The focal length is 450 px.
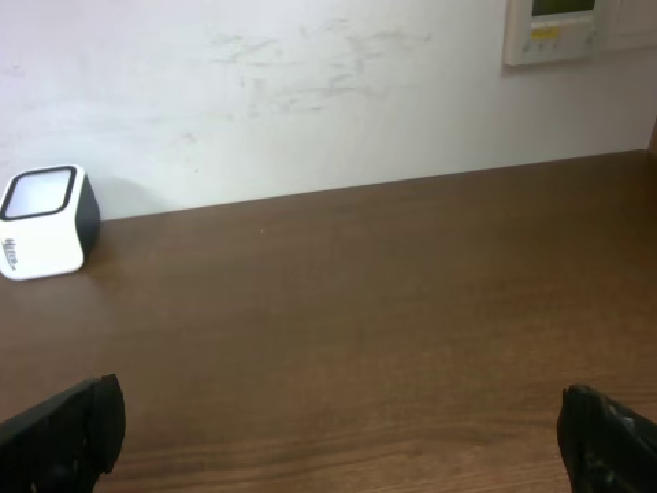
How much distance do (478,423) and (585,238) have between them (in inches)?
11.03

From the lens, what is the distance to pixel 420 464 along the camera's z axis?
26.3 centimetres

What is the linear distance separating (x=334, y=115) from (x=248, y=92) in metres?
0.11

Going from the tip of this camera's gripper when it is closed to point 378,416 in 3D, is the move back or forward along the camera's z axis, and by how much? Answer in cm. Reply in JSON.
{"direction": "forward", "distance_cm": 20.1}

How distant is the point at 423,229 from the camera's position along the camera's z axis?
1.687 feet

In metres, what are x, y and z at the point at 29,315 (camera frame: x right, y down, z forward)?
(-0.295, 0.068, 0.436)

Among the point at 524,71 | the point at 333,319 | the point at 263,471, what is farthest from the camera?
the point at 524,71

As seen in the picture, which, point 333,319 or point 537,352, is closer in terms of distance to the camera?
point 537,352

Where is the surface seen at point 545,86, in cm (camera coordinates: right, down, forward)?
(29.8, -21.8, 60.2)

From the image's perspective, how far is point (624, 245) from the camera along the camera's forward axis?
1.472 ft

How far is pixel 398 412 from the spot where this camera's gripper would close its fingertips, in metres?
0.22

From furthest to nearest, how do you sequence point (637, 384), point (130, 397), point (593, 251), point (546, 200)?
1. point (546, 200)
2. point (593, 251)
3. point (130, 397)
4. point (637, 384)

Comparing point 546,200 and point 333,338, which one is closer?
point 333,338

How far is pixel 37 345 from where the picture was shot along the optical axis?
0.39 m

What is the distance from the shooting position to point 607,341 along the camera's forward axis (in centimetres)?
33.6

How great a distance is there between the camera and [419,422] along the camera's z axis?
28.9cm

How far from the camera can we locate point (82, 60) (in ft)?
1.69

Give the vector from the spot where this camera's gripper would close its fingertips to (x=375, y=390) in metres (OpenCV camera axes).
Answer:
(0.033, 0.068, 0.220)

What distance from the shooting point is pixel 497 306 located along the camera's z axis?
15.13 inches

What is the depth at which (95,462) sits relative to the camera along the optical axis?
8.9cm

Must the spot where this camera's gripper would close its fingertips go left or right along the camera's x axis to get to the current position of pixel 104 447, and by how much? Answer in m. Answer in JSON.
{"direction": "left", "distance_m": 0.047}

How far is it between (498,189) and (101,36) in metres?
0.52

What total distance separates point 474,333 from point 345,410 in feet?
0.41

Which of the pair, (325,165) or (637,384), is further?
(325,165)

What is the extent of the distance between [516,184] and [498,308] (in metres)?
0.28

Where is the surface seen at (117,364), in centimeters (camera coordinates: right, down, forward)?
(-17.3, 9.7, 36.4)

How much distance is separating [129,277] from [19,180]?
7.71 inches
